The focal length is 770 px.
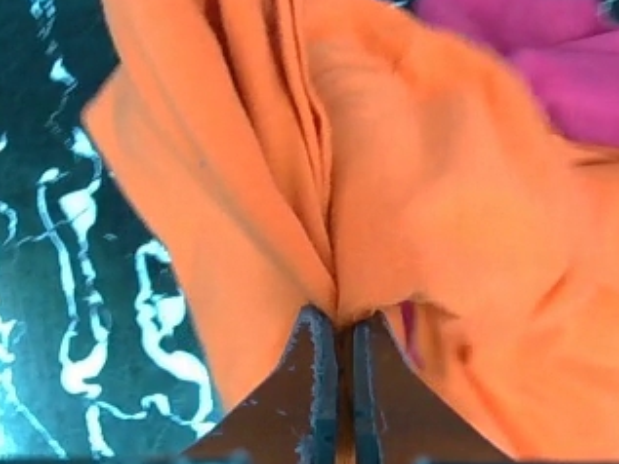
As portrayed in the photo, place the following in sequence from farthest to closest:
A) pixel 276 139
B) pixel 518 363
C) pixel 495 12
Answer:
pixel 495 12 > pixel 518 363 > pixel 276 139

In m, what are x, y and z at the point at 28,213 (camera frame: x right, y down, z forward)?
(-0.126, -0.008, 0.353)

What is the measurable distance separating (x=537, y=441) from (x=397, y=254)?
0.618ft

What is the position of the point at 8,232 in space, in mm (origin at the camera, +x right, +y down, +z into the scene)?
(-135, 0, 352)

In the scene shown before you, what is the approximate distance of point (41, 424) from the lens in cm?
35.9

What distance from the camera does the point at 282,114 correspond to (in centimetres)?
13.8

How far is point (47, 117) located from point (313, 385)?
28.3 cm

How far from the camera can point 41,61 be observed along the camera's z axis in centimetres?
34.9

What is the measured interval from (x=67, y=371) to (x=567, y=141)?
244mm

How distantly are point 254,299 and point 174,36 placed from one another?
0.05 meters

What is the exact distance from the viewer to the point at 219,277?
148 millimetres

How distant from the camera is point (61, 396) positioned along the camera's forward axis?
35.9 centimetres

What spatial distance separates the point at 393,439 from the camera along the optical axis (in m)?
0.08

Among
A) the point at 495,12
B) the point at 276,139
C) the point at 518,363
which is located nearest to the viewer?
the point at 276,139

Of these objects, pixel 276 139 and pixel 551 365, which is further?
pixel 551 365

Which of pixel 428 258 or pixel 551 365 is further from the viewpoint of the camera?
pixel 551 365

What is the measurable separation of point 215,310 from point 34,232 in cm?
22.9

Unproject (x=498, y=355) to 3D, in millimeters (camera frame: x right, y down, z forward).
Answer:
(73, 47, 289)

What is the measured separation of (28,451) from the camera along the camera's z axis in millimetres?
359

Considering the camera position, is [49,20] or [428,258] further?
[49,20]

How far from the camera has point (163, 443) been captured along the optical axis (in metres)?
0.37

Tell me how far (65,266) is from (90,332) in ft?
0.11

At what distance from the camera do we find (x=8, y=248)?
353 millimetres
